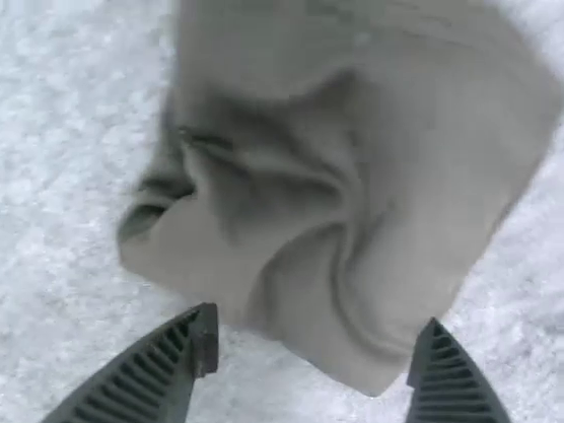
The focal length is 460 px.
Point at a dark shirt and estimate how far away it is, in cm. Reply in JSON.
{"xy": [342, 172], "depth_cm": 19.2}
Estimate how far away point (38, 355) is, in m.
0.226
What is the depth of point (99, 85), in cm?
19.7
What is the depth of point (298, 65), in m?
0.184
